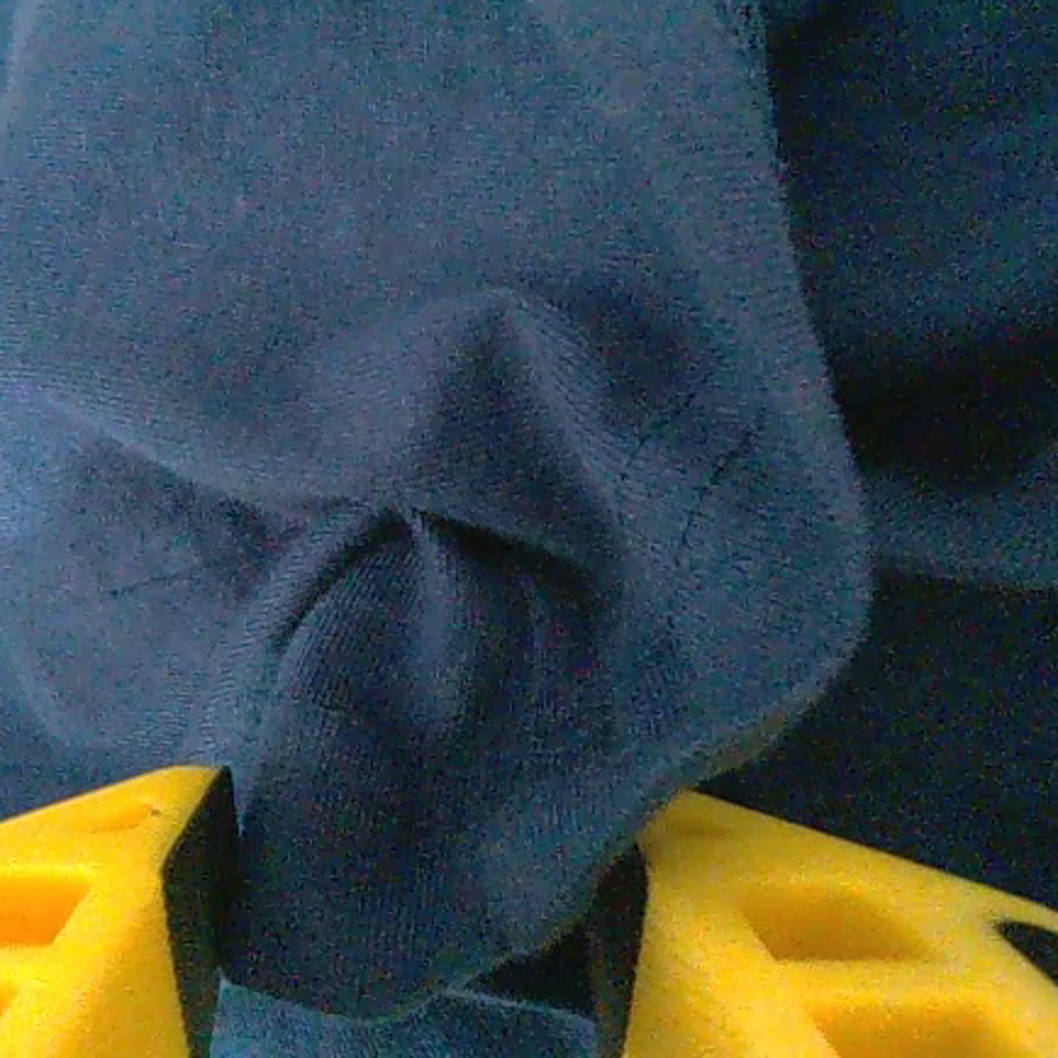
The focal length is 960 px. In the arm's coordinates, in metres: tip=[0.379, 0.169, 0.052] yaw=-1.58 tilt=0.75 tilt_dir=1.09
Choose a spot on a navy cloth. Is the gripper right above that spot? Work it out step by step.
Navy cloth: pixel (401, 357)
Spot straight below the gripper: (406, 815)
Gap right in the picture ≈ -0.005 m
Gap up in the picture ≈ 0.045 m
Picture right, in the arm's axes = (cos(yaw), sin(yaw)) = (cos(-1.58), sin(-1.58)) = (-0.009, -1.000)
Picture up, in the arm's axes = (-sin(yaw), cos(yaw)) = (1.000, -0.009)
Move = gap right × picture right + gap up × picture up = -0.005 × (-0.009, -1.000) + 0.045 × (1.000, -0.009) = (0.045, 0.005) m
Goal = tip + move = (0.379, 0.169) + (0.045, 0.005) = (0.424, 0.174) m
Distance to move = √(0.045² + 0.005²) = 0.045 m
Lined up (within 0.02 m)? 0.045 ≥ 0.02, so no
